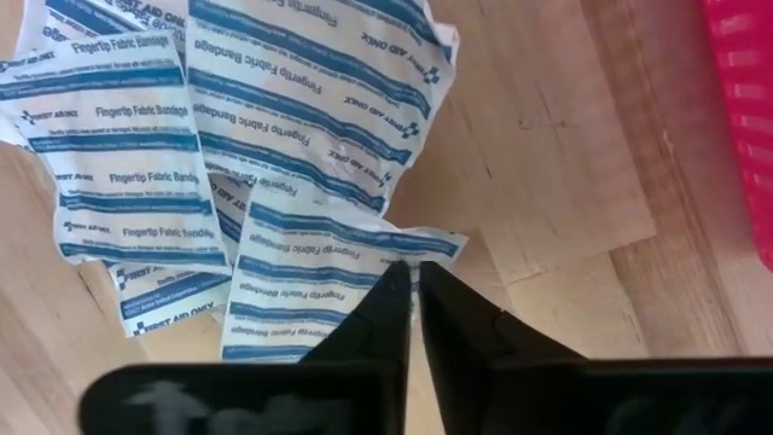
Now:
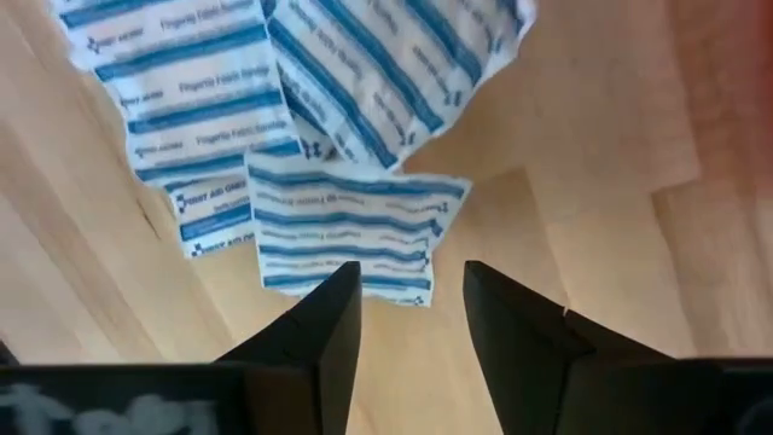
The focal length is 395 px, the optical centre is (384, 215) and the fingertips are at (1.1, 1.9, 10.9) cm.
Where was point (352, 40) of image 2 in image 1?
[278, 114]
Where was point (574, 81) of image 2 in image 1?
[521, 141]
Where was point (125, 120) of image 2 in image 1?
[56, 191]
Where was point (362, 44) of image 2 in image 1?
[290, 113]
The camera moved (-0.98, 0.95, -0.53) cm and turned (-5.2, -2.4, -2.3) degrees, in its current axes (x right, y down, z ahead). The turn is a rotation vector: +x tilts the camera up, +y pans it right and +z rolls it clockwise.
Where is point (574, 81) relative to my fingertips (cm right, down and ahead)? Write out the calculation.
Same point in image 1: (521, 141)
Lens distortion: small
Without the rotation = (521, 141) rotated by (5.2, 2.4, 2.3) degrees = (547, 108)
Shift in x = 547 - 574 = -27 px
Pixels from centre = 547 - 384 = 163 px
Depth = (focal length × move right - pixels from centre × move ahead) / shift = (395 × (-0.98) - 163 × (-0.53)) / (-27) = (-387.1 - (-86.39)) / (-27) = -300.71 / (-27) = 11.1 cm
Right of the camera = (x - centre x) × depth / focal length = (574 - 384) × 11.1 / 395 = 5.3 cm
Down from the camera = (y - centre y) × depth / focal length = (81 - 215) × 11.1 / 395 = -3.8 cm
From the fingertips = (right, down, depth) - fingertips = (5.3, -3.8, 11.1) - (1.1, 1.9, 10.9) = (4.2, -5.7, 0.2) cm
If I closed now, would that point be between the fingertips? no
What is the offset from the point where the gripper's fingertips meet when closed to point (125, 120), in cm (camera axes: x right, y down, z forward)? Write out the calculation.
Same point in image 1: (56, 191)
Lens distortion: small
Without the rotation = (56, 191) rotated by (5.2, 2.4, 2.3) degrees = (82, 144)
Shift in x = 82 - 125 = -43 px
Pixels from centre = 82 - 384 = -302 px
Depth = (focal length × move right - pixels from centre × move ahead) / shift = (395 × (-0.98) - (-302) × (-0.53)) / (-43) = (-387.1 - 160.06) / (-43) = -547.16 / (-43) = 12.7 cm
Right of the camera ≈ -8.5 cm
Down from the camera ≈ -3.1 cm
From the fingertips = (right, down, depth) - fingertips = (-8.5, -3.1, 12.7) - (1.1, 1.9, 10.9) = (-9.6, -5.0, 1.8) cm
If I closed now, would that point be between the fingertips? no
